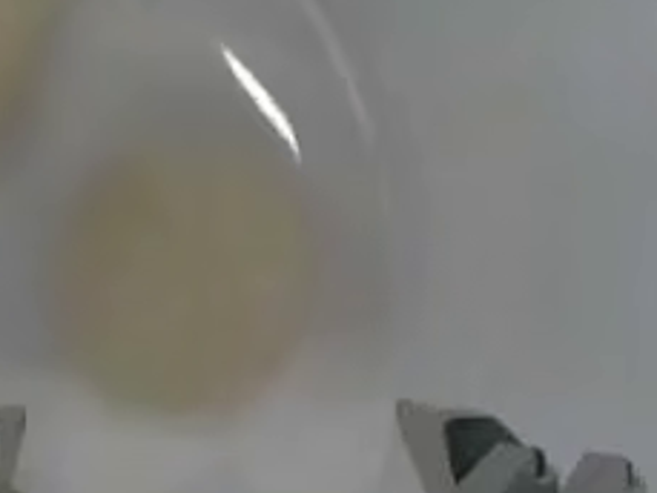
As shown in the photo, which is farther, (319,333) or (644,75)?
(644,75)

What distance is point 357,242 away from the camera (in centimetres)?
33.0

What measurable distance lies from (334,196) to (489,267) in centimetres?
8.0

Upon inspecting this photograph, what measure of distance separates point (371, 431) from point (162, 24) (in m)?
0.15

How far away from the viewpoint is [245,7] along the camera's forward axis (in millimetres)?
292

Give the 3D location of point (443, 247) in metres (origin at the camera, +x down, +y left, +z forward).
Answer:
(0.000, -0.040, 0.359)

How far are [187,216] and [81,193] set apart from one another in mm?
35

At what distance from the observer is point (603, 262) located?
1.332 feet

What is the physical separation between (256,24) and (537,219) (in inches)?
5.86

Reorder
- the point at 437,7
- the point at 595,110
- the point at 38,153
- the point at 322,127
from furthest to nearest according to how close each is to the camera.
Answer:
the point at 595,110
the point at 437,7
the point at 322,127
the point at 38,153

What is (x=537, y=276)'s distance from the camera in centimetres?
38.6

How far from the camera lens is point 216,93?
0.965 ft

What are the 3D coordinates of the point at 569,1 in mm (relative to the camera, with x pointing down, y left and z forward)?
(-98, -94, 395)

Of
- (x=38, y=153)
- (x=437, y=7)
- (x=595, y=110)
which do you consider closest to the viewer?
(x=38, y=153)

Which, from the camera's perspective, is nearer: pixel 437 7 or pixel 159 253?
pixel 159 253

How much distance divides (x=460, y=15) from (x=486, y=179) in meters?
0.06

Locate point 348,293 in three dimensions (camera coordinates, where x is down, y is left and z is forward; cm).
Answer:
(1.6, -0.5, 32.7)

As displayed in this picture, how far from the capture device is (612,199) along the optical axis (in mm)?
408

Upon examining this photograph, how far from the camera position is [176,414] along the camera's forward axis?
29.6 cm

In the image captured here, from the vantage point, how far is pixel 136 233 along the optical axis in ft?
0.94

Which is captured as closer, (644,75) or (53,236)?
(53,236)

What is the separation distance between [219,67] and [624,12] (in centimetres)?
19.8

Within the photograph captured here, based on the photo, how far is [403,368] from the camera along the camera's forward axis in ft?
1.14
